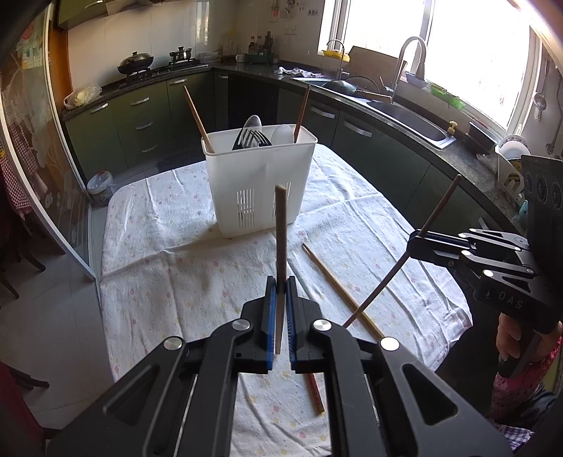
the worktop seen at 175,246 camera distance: 32.2 cm
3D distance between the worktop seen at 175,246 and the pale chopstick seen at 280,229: 26.7 cm
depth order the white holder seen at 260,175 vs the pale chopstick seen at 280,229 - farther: The white holder
